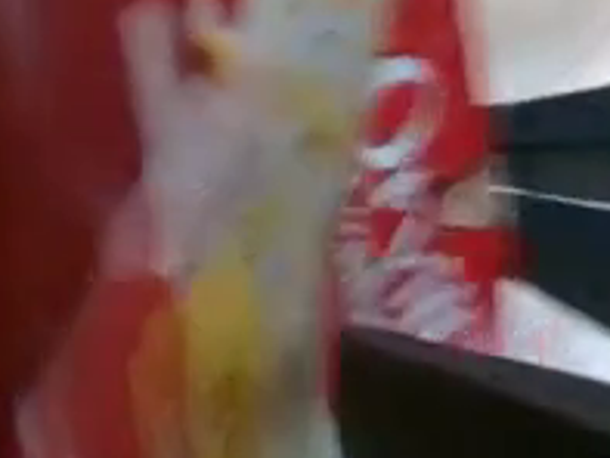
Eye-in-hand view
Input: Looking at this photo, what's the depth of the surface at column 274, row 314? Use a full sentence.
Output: The surface at column 274, row 314 is at a depth of 11.2 centimetres.
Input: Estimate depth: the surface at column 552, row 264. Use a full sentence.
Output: Looking through the camera, the surface at column 552, row 264 is about 16.8 centimetres away.
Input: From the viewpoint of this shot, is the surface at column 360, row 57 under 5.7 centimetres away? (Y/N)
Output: N
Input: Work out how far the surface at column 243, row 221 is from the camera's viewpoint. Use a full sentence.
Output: The camera's distance to the surface at column 243, row 221 comes out to 10.6 centimetres.
